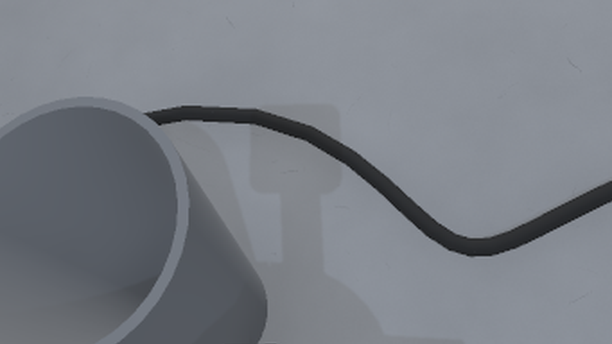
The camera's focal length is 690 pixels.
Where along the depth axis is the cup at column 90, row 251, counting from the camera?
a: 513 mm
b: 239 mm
b
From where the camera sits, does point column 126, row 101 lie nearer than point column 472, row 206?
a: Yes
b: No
b
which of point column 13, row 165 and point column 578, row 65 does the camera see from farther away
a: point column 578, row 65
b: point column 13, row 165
a
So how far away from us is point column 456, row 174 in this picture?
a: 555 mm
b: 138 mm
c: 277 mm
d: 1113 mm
c
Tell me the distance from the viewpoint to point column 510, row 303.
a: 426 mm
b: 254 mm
b
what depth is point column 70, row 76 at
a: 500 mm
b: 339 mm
b
